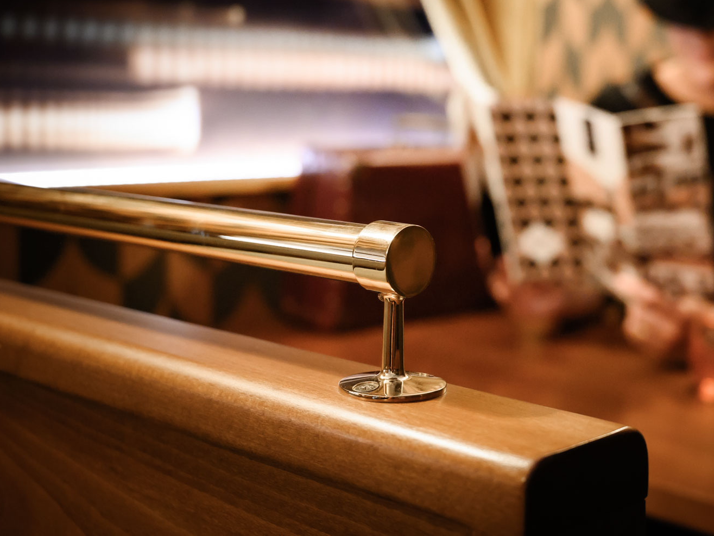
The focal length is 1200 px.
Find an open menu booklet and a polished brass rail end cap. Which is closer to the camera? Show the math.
Open menu booklet: at (602, 193), depth ≈ 166.3 cm
Polished brass rail end cap: at (394, 259), depth ≈ 82.9 cm
Depths: 82.9 < 166.3
Closer to the camera: polished brass rail end cap
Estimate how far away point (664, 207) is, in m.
1.60
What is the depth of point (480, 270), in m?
1.85
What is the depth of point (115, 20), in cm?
195.1
